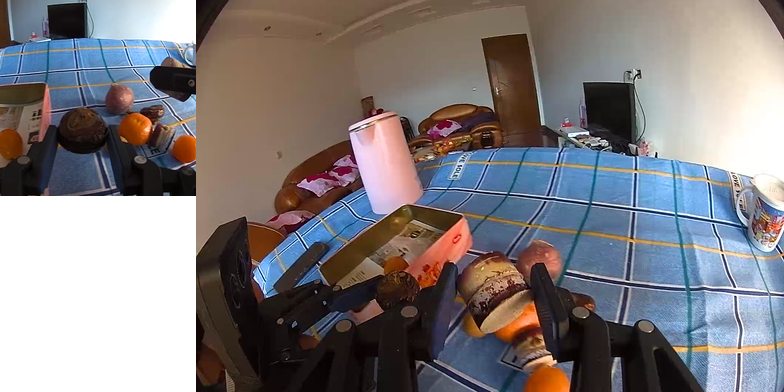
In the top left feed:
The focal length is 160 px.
open gripper how much for the reddish-purple round fruit located at [118, 99]?
0.045 meters
What's the minimum gripper opening that fits around the dark brown wrinkled round fruit located at [83, 134]?
0.035 meters
I'm trying to figure out if the loose mandarin located at [135, 129] or the blue checked tabletop located at [81, 67] is closer to the camera. Which?
the loose mandarin
From the camera, how far is the small orange kumquat located at [9, 143]?
0.169 meters
